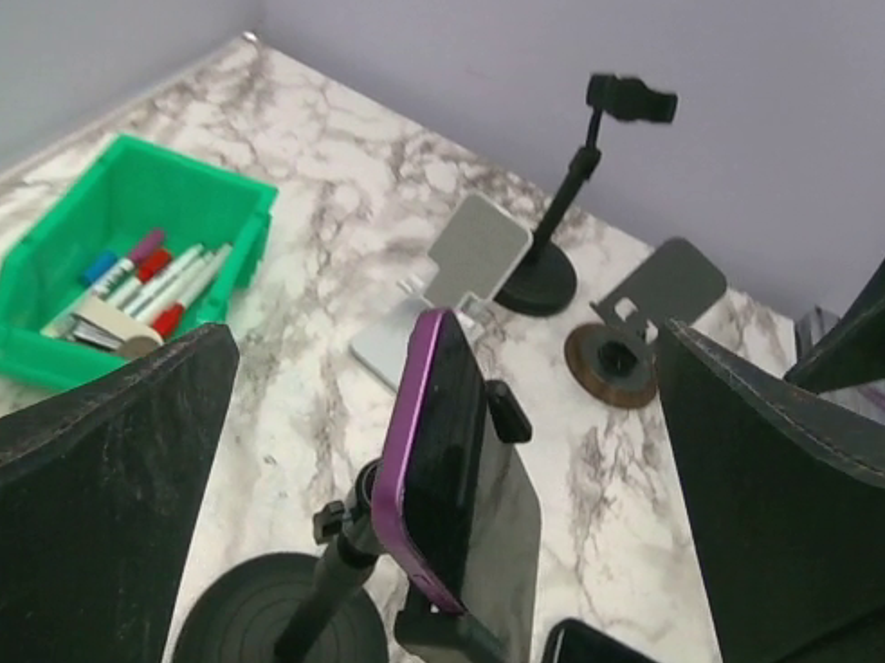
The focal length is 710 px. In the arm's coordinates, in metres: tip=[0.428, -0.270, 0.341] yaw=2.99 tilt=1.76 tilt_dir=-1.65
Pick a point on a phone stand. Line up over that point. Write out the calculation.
Phone stand: pixel (260, 636)
Where the gripper would land: (393, 447)
Offset right in the picture ≈ -0.006 m
Offset up in the picture ≈ 0.057 m (measured parallel to the ground, though from here the point appears below the landing spot)
Picture right, in the arm's axes = (cos(yaw), sin(yaw)) = (cos(2.99), sin(2.99)) = (-0.989, 0.151)
Picture up, in the arm's axes = (-sin(yaw), cos(yaw)) = (-0.151, -0.989)
Move = offset right * picture right + offset up * picture up = -0.006 * (-0.989, 0.151) + 0.057 * (-0.151, -0.989) = (-0.003, -0.057) m
Goal = tip + move = (0.428, -0.270) + (-0.003, -0.057) = (0.425, -0.327) m
Distance to move = sqrt((-0.003)^2 + (-0.057)^2) = 0.057 m
Already lined up (within 0.02 m)? 0.057 >= 0.02, so no
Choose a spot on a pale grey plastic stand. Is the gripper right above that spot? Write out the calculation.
Pale grey plastic stand: pixel (480, 245)
Where the gripper would land: (393, 447)
Offset right in the picture ≈ 0.085 m
Offset up in the picture ≈ 0.320 m
Picture right, in the arm's axes = (cos(yaw), sin(yaw)) = (cos(2.99), sin(2.99)) = (-0.989, 0.151)
Picture up, in the arm's axes = (-sin(yaw), cos(yaw)) = (-0.151, -0.989)
Move = offset right * picture right + offset up * picture up = 0.085 * (-0.989, 0.151) + 0.320 * (-0.151, -0.989) = (-0.132, -0.304) m
Goal = tip + move = (0.428, -0.270) + (-0.132, -0.304) = (0.296, -0.574) m
Distance to move = sqrt((-0.132)^2 + (-0.304)^2) = 0.331 m
Lined up (within 0.02 m)? 0.331 >= 0.02, so no
